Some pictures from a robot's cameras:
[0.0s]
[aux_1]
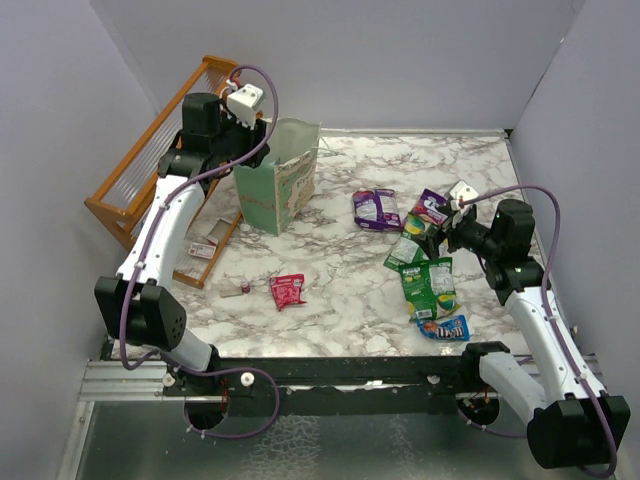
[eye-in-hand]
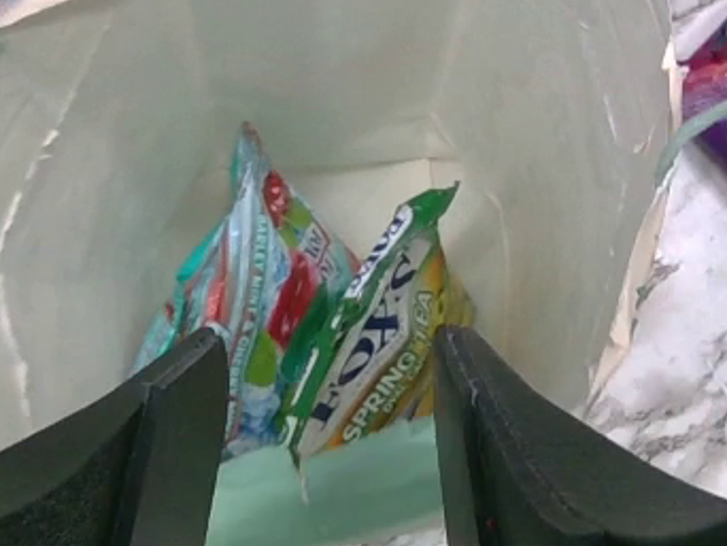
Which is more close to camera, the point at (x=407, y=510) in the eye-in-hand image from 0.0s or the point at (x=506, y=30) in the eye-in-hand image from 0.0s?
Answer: The point at (x=407, y=510) in the eye-in-hand image from 0.0s.
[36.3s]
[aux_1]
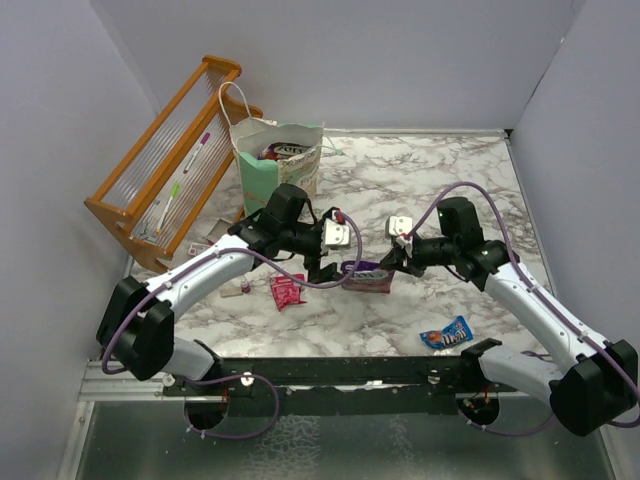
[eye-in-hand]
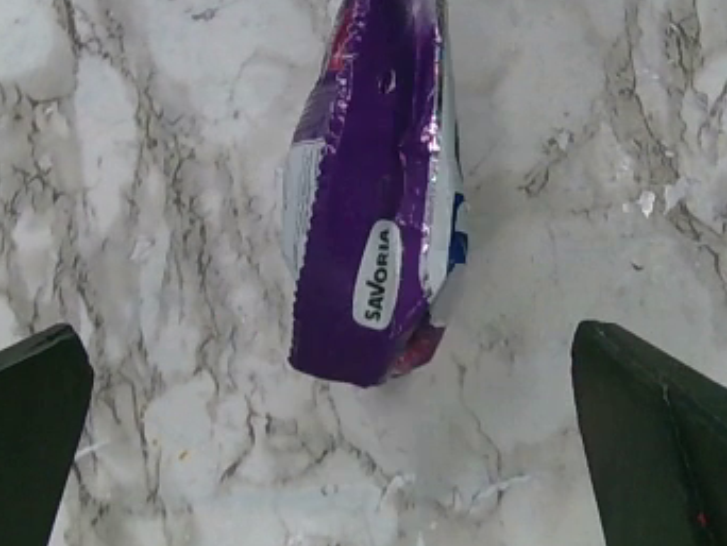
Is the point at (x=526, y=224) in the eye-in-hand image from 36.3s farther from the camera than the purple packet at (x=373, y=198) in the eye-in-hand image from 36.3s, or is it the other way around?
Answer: The point at (x=526, y=224) in the eye-in-hand image from 36.3s.
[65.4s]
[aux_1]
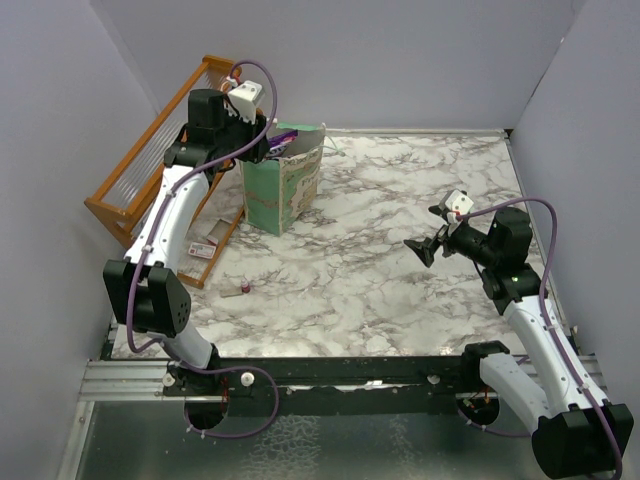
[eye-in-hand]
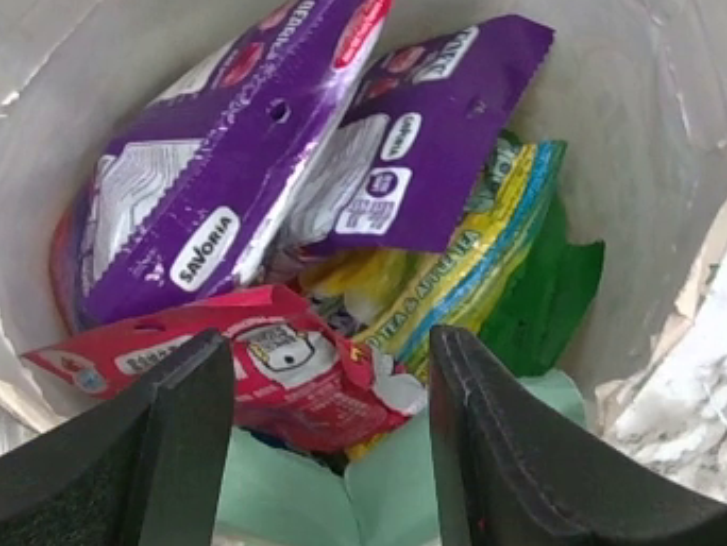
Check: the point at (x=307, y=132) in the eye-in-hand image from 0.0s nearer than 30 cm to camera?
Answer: No.
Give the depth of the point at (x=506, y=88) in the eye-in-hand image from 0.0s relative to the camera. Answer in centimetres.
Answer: 32.3 cm.
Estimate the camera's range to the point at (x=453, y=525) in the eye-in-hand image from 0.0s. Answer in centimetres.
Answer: 11.6 cm.
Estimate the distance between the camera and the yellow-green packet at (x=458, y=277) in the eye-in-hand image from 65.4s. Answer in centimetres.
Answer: 26.3 cm.
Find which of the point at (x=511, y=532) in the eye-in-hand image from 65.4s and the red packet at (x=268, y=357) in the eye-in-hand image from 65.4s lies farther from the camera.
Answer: The red packet at (x=268, y=357) in the eye-in-hand image from 65.4s.
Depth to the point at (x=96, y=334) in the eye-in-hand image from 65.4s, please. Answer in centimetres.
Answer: 21.1 cm.
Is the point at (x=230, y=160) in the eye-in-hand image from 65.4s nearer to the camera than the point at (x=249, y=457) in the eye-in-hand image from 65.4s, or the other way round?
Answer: The point at (x=249, y=457) in the eye-in-hand image from 65.4s.
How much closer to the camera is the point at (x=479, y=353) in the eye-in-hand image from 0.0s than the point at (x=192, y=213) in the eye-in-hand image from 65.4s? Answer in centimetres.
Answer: 8.5 cm.
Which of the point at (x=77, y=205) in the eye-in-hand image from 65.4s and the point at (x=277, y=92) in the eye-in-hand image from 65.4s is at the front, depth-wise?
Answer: The point at (x=277, y=92) in the eye-in-hand image from 65.4s.
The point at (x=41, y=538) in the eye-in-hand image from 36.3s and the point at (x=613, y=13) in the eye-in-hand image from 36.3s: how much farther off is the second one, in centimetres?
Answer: 18.7 cm.
